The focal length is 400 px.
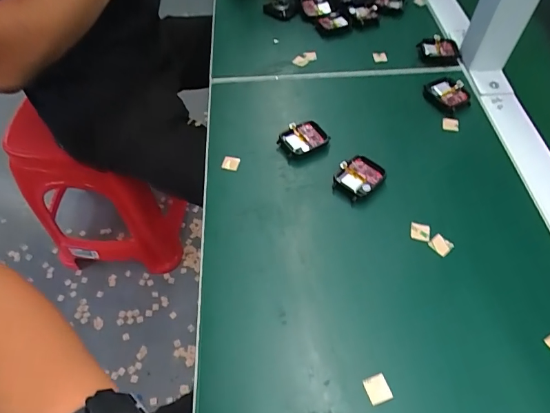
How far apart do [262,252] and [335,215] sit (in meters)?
0.08

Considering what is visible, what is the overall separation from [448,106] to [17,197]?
1.51m

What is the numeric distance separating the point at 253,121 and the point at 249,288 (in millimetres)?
218

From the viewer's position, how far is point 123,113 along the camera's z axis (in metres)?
0.65

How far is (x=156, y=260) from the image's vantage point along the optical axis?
3.587 ft

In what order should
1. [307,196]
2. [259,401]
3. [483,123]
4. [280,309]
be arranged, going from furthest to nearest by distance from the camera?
[483,123] → [307,196] → [280,309] → [259,401]

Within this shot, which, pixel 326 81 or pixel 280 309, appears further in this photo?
pixel 326 81

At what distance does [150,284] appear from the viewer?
1.08 metres

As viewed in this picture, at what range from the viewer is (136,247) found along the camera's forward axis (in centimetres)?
102.6

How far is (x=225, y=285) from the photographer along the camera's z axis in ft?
1.04

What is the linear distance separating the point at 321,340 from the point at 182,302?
0.83m

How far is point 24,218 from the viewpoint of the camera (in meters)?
1.50

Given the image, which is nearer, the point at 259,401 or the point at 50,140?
the point at 259,401

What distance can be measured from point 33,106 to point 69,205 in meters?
0.55

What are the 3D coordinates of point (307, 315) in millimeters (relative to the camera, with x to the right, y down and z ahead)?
(24, 83, 302)

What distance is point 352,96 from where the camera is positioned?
1.521 ft

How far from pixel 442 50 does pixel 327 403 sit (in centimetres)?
41.9

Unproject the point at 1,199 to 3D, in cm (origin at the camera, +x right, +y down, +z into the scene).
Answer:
(-100.1, -2.5, 145.5)

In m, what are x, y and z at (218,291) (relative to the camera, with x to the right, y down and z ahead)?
(-0.045, 0.067, 0.315)

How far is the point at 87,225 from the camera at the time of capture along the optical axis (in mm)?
1232

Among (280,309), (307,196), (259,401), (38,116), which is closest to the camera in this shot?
(259,401)

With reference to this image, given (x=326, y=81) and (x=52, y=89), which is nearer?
(x=326, y=81)

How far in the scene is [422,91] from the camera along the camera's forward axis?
0.45 metres
